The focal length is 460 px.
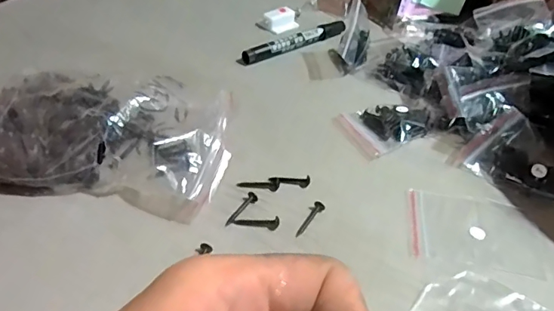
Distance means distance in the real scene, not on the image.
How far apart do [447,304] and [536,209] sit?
0.391 ft

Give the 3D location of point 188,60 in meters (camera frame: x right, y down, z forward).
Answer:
(-0.085, -0.091, 0.437)

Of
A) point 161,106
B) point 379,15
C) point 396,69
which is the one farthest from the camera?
point 379,15

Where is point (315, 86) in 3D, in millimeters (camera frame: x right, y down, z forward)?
(38, -67, 441)

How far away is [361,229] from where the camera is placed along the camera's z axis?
0.313 m

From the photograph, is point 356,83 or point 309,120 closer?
point 309,120

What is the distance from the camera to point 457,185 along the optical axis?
0.349 m

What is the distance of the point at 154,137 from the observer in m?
0.296

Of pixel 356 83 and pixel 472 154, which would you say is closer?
pixel 472 154

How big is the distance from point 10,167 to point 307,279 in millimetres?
233

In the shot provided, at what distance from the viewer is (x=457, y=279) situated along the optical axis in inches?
11.20

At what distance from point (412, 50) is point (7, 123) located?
0.347 metres

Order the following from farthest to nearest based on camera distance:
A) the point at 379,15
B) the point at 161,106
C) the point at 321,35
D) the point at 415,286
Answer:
1. the point at 379,15
2. the point at 321,35
3. the point at 161,106
4. the point at 415,286

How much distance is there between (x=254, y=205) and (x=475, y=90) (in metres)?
0.207

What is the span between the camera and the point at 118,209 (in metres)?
0.313

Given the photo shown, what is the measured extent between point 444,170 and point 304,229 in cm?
13.2

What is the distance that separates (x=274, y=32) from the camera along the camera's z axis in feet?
1.684

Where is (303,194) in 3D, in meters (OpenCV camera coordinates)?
(0.019, 0.028, 0.329)

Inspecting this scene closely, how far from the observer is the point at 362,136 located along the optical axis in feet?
1.262

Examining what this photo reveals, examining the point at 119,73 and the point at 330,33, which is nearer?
the point at 119,73

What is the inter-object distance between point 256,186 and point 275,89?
0.405 ft

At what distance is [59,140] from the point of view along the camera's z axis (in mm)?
296

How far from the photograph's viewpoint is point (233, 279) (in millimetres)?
146
